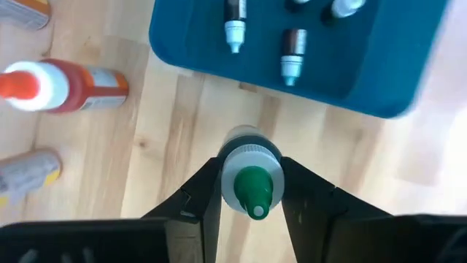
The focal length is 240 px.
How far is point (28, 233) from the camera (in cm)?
3.3
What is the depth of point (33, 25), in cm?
20.4
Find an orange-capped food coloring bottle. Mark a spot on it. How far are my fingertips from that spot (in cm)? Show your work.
Where the fingertips would meet: at (254, 171), depth ≈ 10.9 cm
Orange-capped food coloring bottle: at (55, 86), depth ≈ 13.2 cm
Ahead = object depth − fingertip depth = 13.2 − 10.9 = 2.3 cm
Right of the fingertips ≈ -11.0 cm
Down from the fingertips ≈ -4.4 cm
Distance = √(ahead² + right² + down²) = √(2.3² + (-11.0)² + (-4.4)²) = 12.1 cm
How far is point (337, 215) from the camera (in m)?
0.060
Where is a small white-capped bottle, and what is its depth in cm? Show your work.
Position in the image: (236, 28)
Edges: (225, 26), (245, 26)
Apparent span = 245 − 225 = 20 px
Real span ≈ 1.7 cm
Distance = focal length × real span ÷ apparent span = 240 × 1.7 ÷ 20 = 20.4 cm
